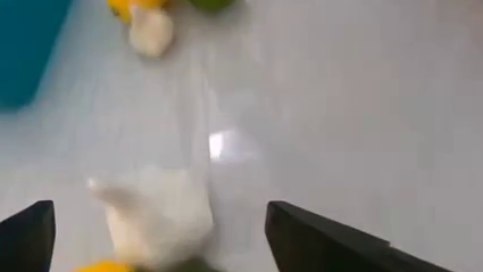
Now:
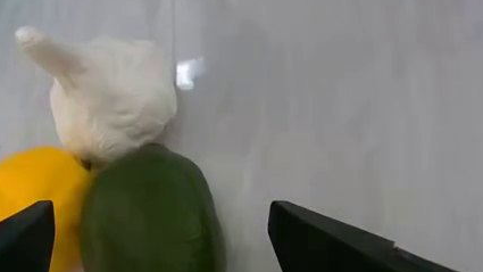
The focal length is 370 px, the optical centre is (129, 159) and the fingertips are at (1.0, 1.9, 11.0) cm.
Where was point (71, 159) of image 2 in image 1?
out of view
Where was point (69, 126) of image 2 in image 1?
[124, 244]
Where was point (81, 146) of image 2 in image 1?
[134, 260]
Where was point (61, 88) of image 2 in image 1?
[118, 214]
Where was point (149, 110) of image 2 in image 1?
[190, 230]
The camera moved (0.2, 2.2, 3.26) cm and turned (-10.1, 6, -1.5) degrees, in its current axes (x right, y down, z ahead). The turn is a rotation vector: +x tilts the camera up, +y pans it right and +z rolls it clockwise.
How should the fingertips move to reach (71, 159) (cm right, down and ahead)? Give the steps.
Match in image 1: out of view, so can't triangulate
Depth by eye ~ 14.6 cm
Right of the camera = (x - centre x) * depth / focal length = (71 - 129) * 14.6 / 370 = -2.3 cm
Down from the camera = (y - centre y) * depth / focal length = (159 - 159) * 14.6 / 370 = 0.0 cm
Offset = (right, down, depth) - fingertips = (-2.3, 0.0, 14.6) - (1.0, 1.9, 11.0) = (-3.3, -1.9, 3.6) cm
Between the fingers? no
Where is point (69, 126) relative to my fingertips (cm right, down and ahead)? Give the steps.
Match in image 1: (124, 244)
Lens distortion: small
Corrected for the turn = (124, 244) rotated by (10.1, -6, 1.5) degrees = (84, 177)
Shift in y = 177 - 126 = 51 px
Pixels from centre = 177 - 159 = 18 px
Depth = (focal length * move down - pixels from centre * move ahead) / shift = (370 * 2.2 - 18 * 3.26) / 51 = (814 - 58.68) / 51 = 755.32 / 51 = 14.8 cm
Right of the camera = (x - centre x) * depth / focal length = (69 - 129) * 14.8 / 370 = -2.4 cm
Down from the camera = (y - centre y) * depth / focal length = (126 - 159) * 14.8 / 370 = -1.3 cm
Offset = (right, down, depth) - fingertips = (-2.4, -1.3, 14.8) - (1.0, 1.9, 11.0) = (-3.4, -3.2, 3.8) cm
Between the fingers? no
